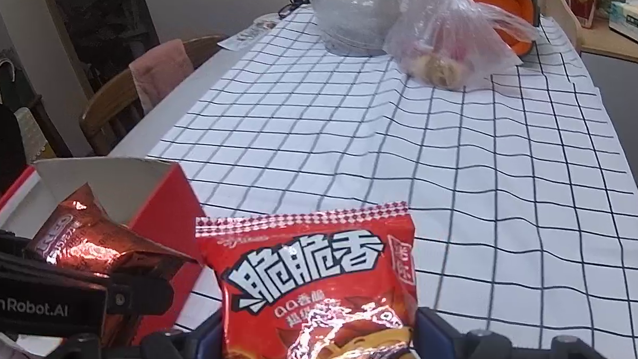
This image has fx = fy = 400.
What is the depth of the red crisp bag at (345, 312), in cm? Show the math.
Physical span ≈ 6.5 cm
Opposite edges: (224, 331), (416, 302)
Span in pixels = √((416 − 224)² + (331 − 302)²) = 194 px
Depth = focal length × physical span ÷ span in pixels = 400 × 6.5 ÷ 194 = 13.4 cm
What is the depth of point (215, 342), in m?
0.117
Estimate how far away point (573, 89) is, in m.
0.524
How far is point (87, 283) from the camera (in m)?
0.119
